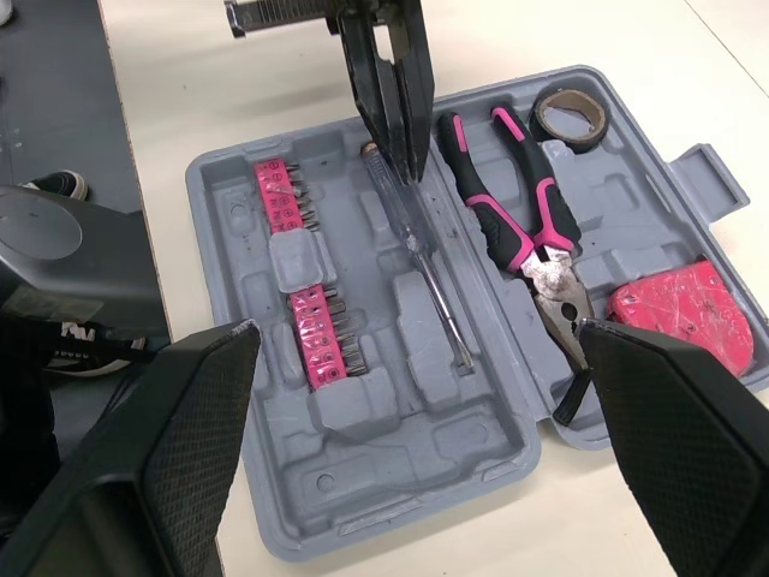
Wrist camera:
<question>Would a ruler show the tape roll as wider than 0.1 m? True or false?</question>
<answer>false</answer>
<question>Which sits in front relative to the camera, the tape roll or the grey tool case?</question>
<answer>the grey tool case</answer>
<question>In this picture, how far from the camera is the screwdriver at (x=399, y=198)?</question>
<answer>0.243 m</answer>
